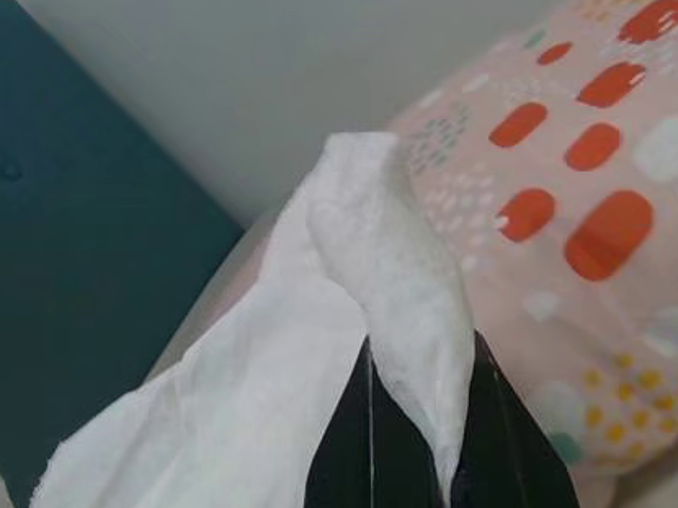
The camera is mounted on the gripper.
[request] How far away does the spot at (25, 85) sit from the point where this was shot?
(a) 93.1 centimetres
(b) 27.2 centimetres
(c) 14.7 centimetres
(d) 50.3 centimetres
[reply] (a)
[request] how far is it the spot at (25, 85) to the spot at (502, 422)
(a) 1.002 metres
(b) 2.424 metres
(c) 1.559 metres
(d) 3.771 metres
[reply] (a)
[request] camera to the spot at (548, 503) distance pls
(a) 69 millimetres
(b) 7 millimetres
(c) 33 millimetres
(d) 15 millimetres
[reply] (a)
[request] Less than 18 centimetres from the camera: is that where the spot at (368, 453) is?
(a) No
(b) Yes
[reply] (b)
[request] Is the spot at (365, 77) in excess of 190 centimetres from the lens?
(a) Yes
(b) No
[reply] (b)
